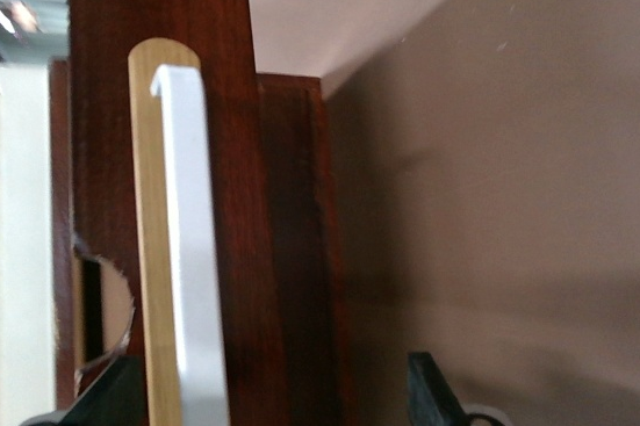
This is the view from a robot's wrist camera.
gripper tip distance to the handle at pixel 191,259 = 42 mm
